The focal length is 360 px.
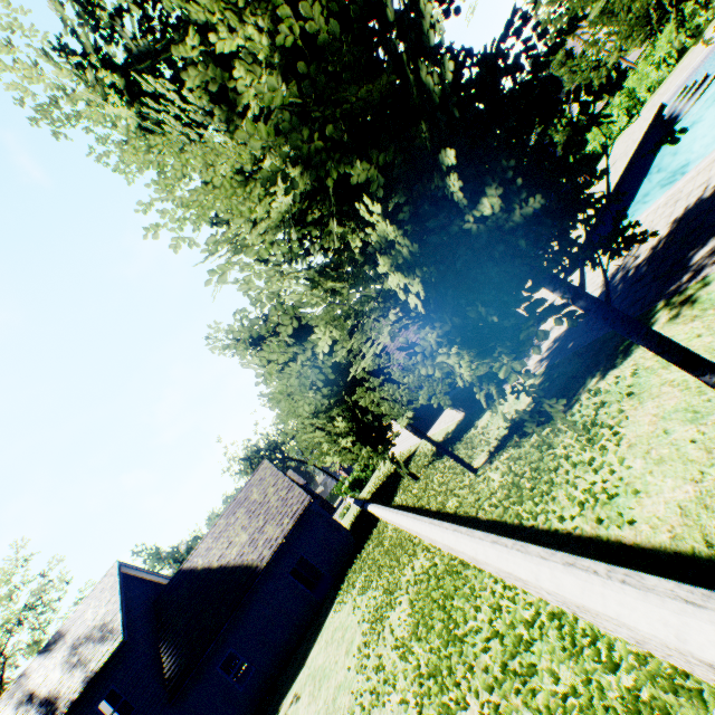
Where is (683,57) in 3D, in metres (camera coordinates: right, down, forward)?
(20.03, -18.45, 21.98)

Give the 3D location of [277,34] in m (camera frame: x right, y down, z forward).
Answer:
(-0.56, -2.27, 2.51)

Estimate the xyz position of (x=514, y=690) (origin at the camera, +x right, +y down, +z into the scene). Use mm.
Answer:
(1720, 3655, 3918)

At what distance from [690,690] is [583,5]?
10.3 meters

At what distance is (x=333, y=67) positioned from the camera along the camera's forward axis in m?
1.97

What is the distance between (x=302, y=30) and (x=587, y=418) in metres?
6.59

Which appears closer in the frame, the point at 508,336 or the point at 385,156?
the point at 385,156

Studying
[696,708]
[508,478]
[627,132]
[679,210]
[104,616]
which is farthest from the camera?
[627,132]

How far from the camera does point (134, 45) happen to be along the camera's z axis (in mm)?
3316

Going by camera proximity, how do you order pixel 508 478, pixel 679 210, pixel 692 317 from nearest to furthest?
pixel 692 317 < pixel 508 478 < pixel 679 210

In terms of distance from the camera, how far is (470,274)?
262 centimetres

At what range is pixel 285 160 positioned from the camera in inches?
80.6

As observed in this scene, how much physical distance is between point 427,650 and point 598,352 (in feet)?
21.3

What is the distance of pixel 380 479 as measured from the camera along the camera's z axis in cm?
2828

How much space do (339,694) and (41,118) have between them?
39.8 ft

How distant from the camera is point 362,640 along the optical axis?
9.39 m

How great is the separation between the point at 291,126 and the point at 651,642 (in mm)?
4226

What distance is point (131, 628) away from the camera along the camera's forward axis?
1873 cm

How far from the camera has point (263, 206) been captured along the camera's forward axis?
2613mm

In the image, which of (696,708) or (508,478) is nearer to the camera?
(696,708)

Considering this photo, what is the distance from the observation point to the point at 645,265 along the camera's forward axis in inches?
311

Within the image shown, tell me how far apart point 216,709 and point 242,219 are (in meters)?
22.5

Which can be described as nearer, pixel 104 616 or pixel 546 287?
pixel 546 287
